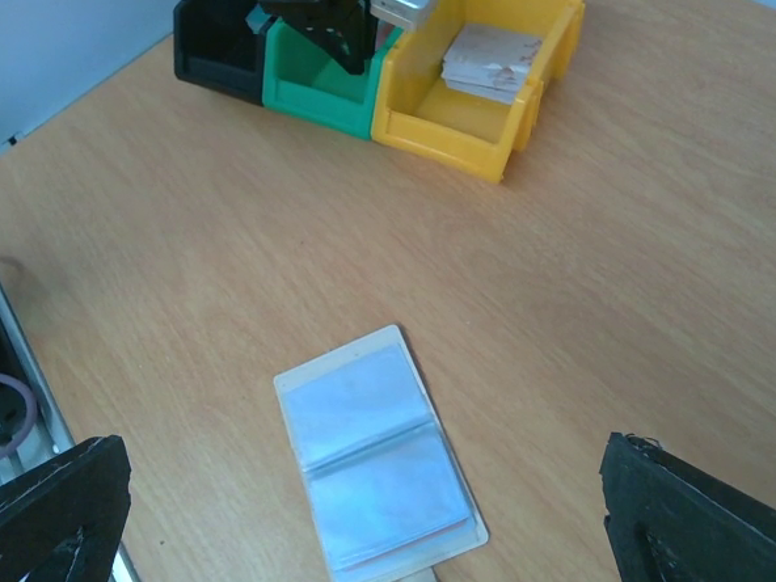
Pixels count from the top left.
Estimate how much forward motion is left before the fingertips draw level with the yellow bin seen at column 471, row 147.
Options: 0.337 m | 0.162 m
0.337 m
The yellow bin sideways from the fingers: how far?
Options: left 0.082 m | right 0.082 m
right 0.082 m
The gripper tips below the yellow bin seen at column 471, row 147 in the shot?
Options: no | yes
yes
